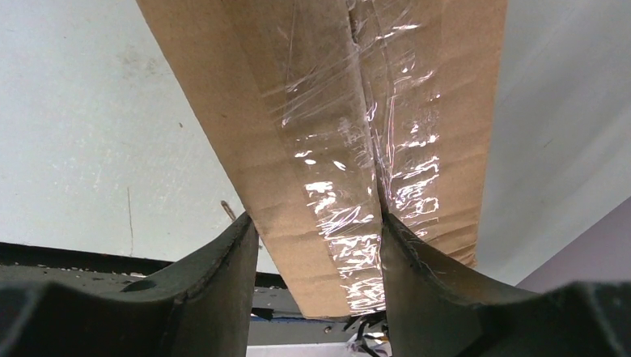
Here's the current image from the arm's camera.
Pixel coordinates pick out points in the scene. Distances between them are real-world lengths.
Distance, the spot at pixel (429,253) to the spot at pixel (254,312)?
35.6 centimeters

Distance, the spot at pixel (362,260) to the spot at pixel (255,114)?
8.4 centimeters

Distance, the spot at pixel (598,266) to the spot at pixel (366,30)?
73.0 centimeters

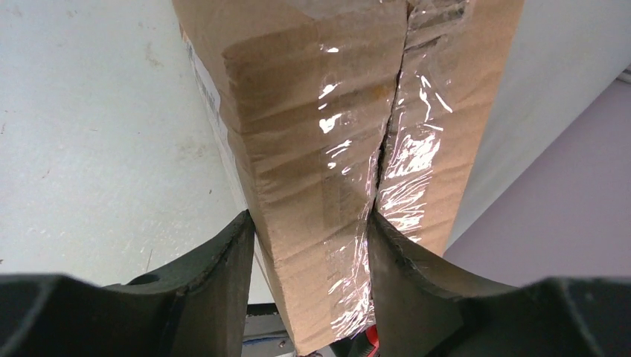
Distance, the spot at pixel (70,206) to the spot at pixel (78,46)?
9.7 centimeters

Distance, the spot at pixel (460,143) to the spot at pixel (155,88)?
16.0 centimeters

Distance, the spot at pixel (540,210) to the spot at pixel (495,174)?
22.6 centimeters

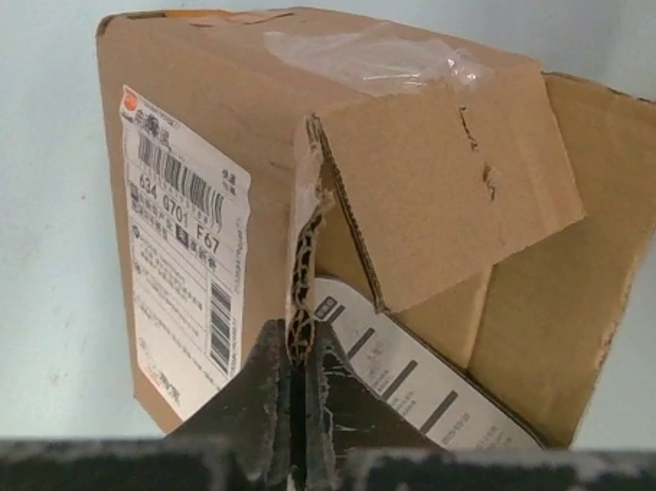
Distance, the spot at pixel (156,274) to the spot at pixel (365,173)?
8.5 centimeters

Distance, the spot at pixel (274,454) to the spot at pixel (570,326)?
15.9 centimeters

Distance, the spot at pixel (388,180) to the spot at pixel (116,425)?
32.6 centimeters

